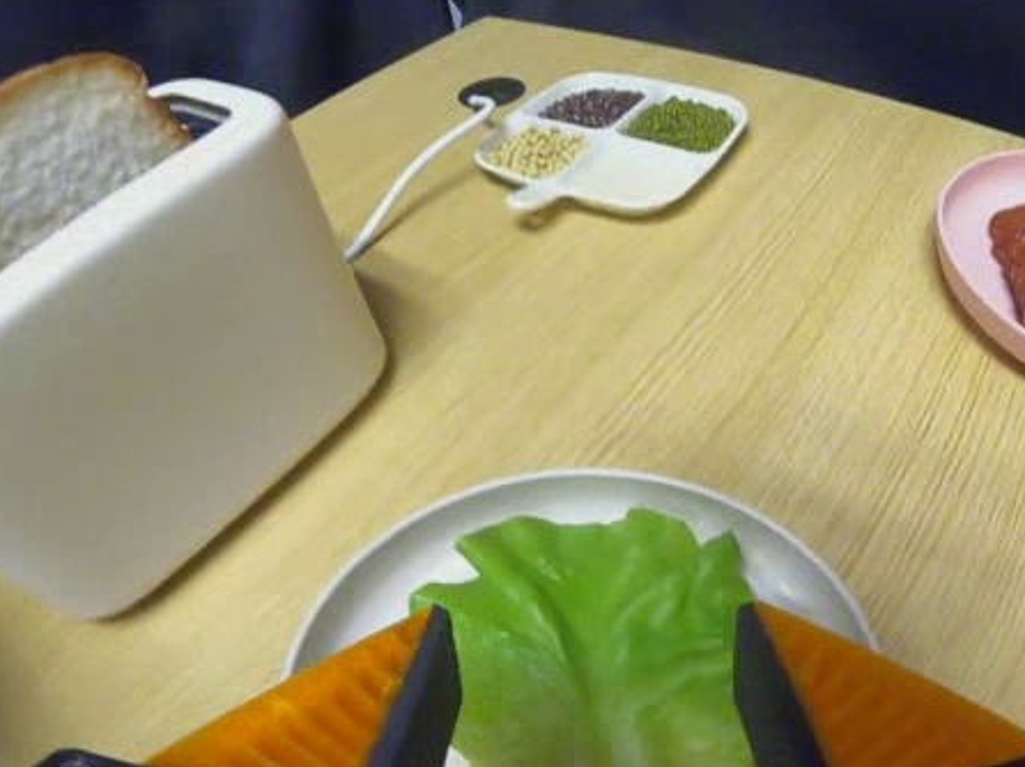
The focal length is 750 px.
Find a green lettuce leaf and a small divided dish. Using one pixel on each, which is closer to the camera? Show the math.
Green lettuce leaf: at (600, 738), depth ~ 20.0 cm
Small divided dish: at (630, 175), depth ~ 45.0 cm
Compare the depths: 20.0 < 45.0
Answer: green lettuce leaf
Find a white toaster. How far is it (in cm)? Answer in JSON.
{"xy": [79, 400], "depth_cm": 20.7}
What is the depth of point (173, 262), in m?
0.223
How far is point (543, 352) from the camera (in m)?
0.366
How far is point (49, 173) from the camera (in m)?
0.203
